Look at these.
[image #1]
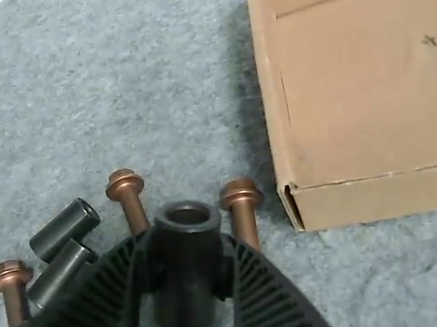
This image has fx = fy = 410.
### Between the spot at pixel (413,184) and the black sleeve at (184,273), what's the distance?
3.5 inches.

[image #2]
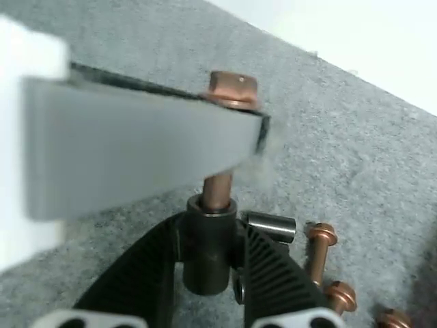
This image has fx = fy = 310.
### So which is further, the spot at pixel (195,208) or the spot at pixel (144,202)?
The spot at pixel (144,202).

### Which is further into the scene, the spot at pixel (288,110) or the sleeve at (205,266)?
The spot at pixel (288,110).

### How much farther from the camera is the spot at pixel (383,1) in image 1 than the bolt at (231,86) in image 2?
5.9 inches.

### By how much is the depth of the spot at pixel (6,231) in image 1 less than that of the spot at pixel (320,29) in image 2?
7.6 inches.

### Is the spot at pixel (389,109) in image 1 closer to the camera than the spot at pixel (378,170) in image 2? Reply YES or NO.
YES.

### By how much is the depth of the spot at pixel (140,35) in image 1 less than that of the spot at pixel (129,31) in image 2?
4.0 inches.

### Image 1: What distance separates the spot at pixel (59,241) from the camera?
8.1 inches.

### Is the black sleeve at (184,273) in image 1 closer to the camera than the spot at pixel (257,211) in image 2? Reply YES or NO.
YES.

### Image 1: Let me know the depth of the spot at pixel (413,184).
5.8 inches.

